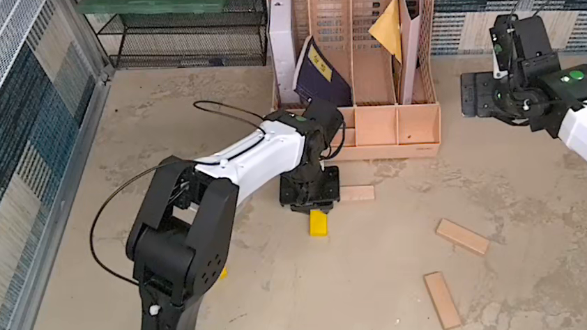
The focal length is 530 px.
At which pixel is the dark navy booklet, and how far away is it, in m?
(314, 69), 1.050 m
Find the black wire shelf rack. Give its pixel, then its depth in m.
(239, 33), 1.029 m
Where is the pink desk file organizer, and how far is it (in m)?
(374, 25), 0.922 m
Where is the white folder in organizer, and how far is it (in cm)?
(282, 28), 99.3 cm
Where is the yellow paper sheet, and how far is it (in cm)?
(386, 28), 92.3 cm
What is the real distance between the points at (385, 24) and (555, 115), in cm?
40.3
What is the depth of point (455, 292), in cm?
88.7
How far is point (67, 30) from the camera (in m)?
1.13
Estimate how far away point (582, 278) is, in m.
0.90
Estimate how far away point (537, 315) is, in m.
0.87
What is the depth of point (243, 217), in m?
0.98
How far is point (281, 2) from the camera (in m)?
1.04
